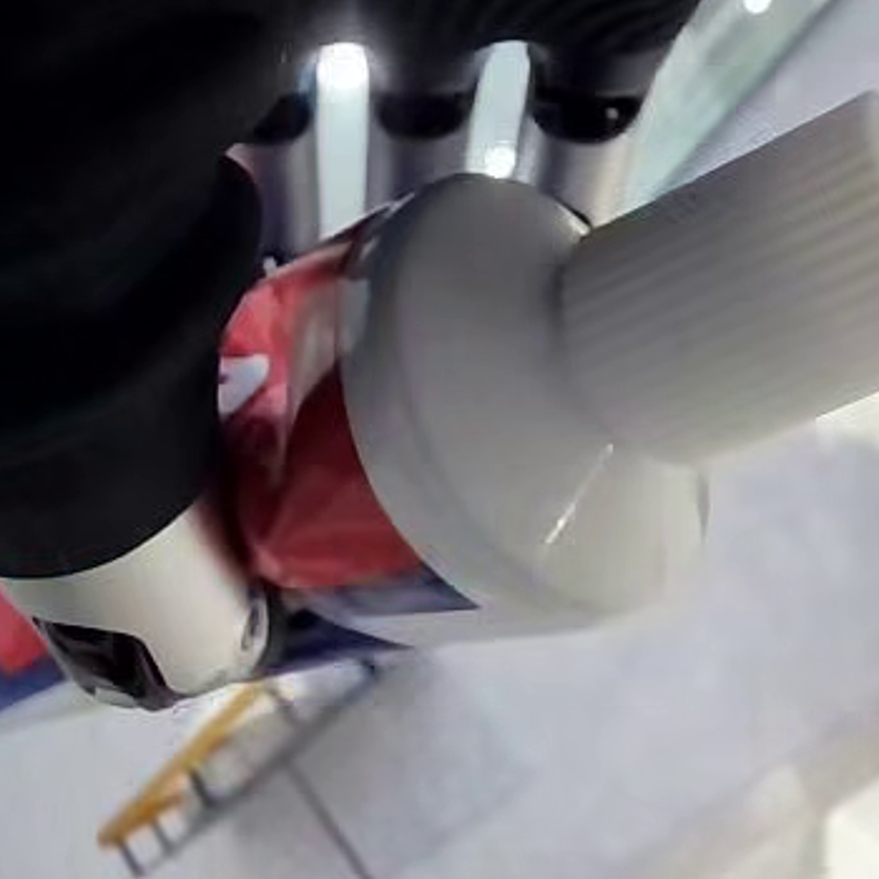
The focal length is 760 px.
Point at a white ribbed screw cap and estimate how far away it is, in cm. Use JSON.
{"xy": [782, 295], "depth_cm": 7.5}
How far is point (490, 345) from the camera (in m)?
0.088
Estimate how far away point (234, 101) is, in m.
0.066
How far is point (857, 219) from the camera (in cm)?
7.1
